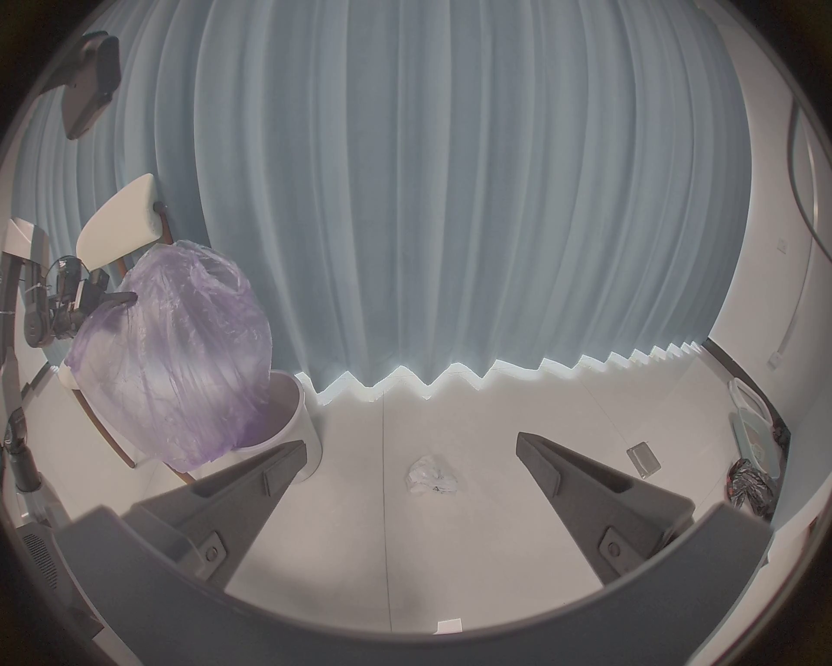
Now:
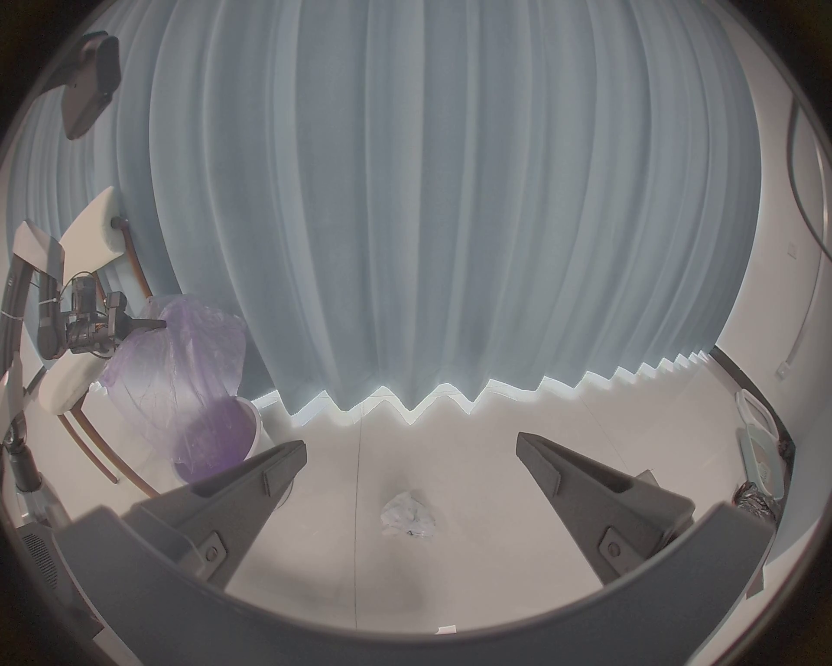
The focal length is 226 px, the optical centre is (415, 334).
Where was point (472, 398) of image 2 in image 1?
[481, 375]
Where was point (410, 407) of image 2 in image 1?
[427, 383]
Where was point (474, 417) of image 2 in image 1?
[483, 393]
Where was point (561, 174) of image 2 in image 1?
[557, 182]
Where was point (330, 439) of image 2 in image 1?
[355, 413]
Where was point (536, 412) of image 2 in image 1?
[538, 389]
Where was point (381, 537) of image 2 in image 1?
[407, 496]
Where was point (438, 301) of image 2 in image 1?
[454, 287]
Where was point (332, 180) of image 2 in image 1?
[372, 182]
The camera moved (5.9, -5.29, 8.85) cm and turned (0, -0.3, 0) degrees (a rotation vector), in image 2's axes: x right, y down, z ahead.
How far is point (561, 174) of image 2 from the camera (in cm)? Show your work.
Same point in image 1: (557, 182)
Lens distortion: too large to triangulate
Estimated depth ~ 33.7 cm
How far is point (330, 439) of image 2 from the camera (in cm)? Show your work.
Same point in image 1: (355, 413)
Lens distortion: too large to triangulate
Estimated depth ~ 60.1 cm
